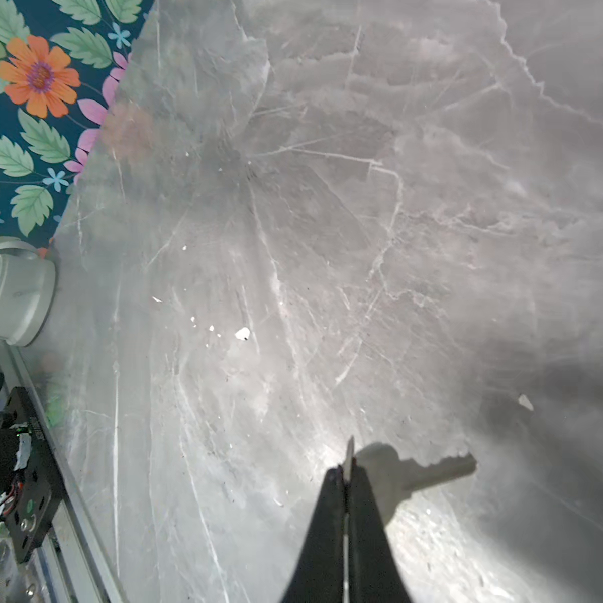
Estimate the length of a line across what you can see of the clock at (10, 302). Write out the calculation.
Physical size ≈ 12.4 cm
Edges: (0, 338), (27, 244)
Size in the image = √((27 − 0)² + (338 − 244)²) = 98 px
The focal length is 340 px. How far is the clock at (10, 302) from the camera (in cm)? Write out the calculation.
Distance = focal length × physical size / size in the image = 340 × 12.4 / 98 = 43.0 cm
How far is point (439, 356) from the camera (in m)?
0.160
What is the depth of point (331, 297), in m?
0.202
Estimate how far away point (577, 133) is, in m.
0.152
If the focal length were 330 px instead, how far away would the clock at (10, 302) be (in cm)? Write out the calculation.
Distance = focal length × physical size / size in the image = 330 × 12.4 / 98 = 41.8 cm
